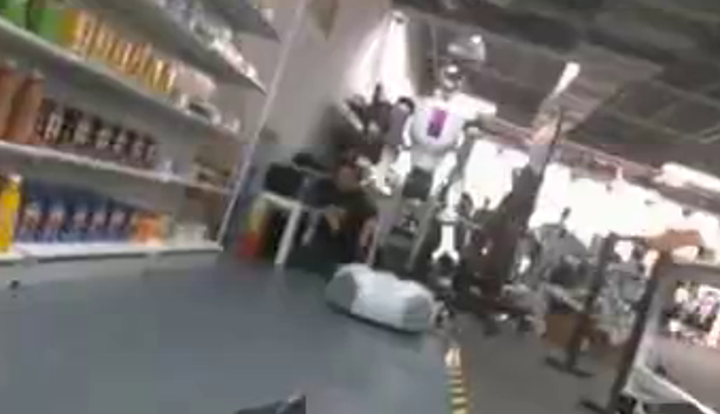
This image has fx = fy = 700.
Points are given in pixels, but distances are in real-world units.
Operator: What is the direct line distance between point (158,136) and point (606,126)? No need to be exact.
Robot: 17 feet.
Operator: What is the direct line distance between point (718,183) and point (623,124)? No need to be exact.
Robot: 4 feet.
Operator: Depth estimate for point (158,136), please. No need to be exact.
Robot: 11 feet.
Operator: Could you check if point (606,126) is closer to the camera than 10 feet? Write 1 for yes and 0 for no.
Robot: 0
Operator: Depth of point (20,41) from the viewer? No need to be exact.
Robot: 7 feet.
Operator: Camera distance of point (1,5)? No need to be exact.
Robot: 6 feet.
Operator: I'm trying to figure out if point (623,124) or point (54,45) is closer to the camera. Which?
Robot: Point (54,45).
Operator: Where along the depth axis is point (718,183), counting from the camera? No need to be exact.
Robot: 22 feet.
